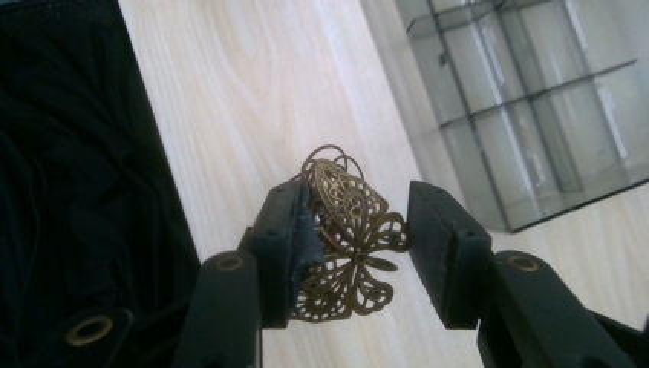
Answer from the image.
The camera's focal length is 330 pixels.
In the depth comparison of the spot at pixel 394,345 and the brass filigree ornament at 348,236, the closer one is the brass filigree ornament at 348,236.
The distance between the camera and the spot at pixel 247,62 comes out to 197 mm.
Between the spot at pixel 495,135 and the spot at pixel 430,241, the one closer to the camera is the spot at pixel 430,241.
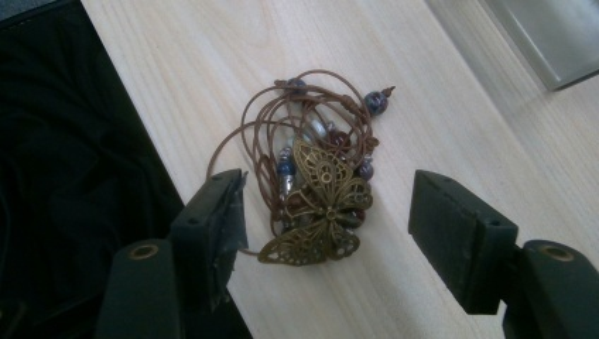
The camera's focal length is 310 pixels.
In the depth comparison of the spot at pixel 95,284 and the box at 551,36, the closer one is the box at 551,36.
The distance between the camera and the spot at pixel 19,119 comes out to 216 mm.
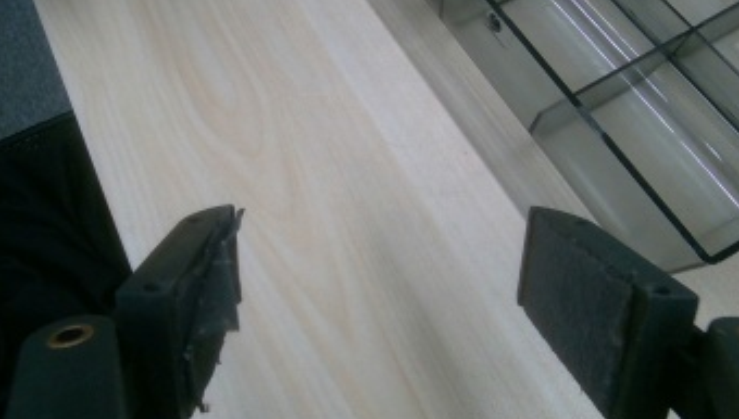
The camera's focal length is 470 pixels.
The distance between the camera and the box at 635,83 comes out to 185 mm.
